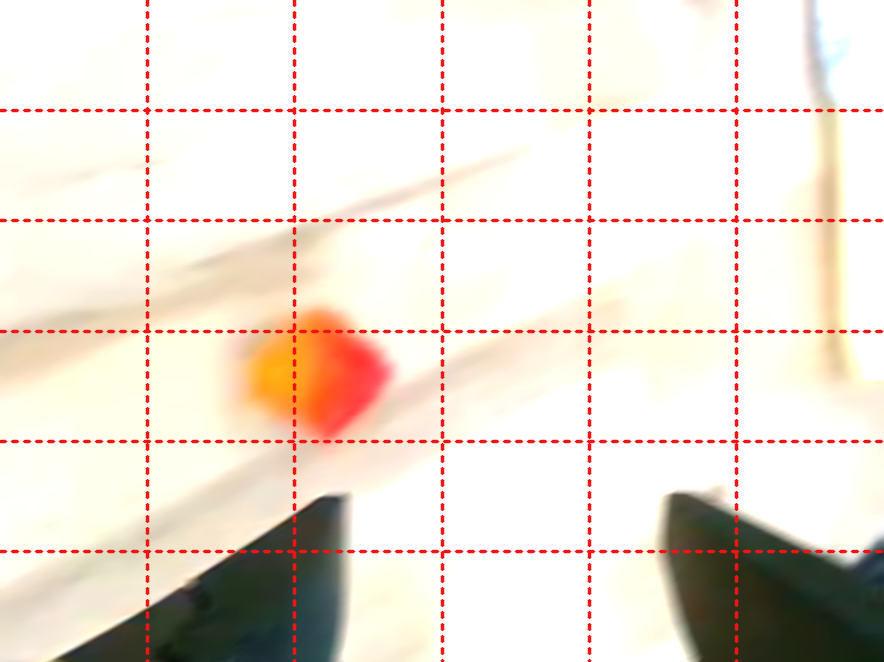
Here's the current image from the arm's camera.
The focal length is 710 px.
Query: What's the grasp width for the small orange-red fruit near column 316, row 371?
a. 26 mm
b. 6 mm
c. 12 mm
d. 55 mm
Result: a
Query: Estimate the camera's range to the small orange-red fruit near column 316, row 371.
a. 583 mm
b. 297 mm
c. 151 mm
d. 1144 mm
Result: c
